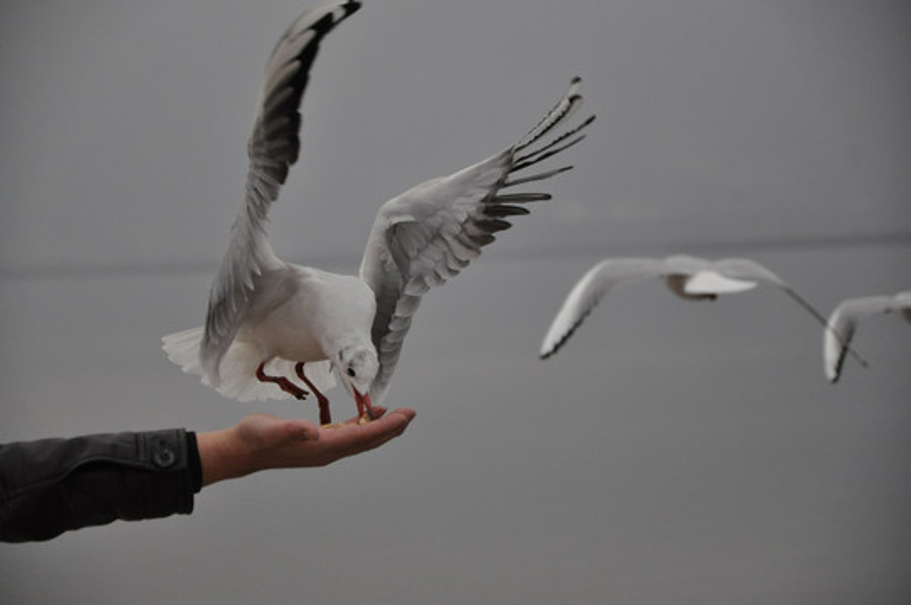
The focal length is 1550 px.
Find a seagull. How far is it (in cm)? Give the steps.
Position in the image: (674, 278)
Edges: (563, 301), (775, 274)
Size in pixels = √((775 − 563)² + (301 − 274)²) = 214 px
True size ≈ 56.0 cm
Distance = focal length × true size ÷ size in pixels = 1550 × 56.0 ÷ 214 = 405.6 cm
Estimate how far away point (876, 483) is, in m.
4.654
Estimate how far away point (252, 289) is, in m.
2.855
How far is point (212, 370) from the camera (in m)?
3.005
